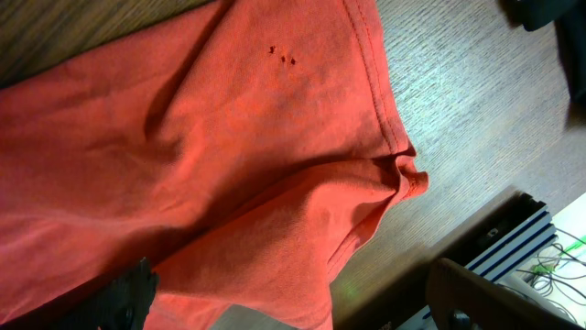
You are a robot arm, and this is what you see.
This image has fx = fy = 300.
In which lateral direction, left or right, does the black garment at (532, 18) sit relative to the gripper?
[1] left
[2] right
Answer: [2]
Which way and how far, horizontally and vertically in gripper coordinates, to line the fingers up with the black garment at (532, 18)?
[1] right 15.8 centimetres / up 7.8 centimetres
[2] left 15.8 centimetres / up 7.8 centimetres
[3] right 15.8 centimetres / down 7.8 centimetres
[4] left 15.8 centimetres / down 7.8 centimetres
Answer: [1]
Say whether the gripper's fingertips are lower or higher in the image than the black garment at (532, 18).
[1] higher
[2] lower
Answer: [2]
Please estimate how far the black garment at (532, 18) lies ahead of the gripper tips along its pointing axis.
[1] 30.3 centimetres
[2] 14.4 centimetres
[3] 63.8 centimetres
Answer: [2]
